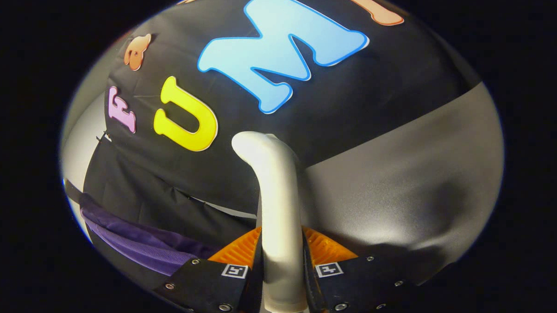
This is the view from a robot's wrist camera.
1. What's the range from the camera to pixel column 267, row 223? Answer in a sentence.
That's 4.3 inches.
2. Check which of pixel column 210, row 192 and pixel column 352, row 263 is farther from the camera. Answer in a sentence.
Pixel column 210, row 192 is deeper.
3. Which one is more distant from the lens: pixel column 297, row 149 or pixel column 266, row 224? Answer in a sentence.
Pixel column 297, row 149 is the more distant one.
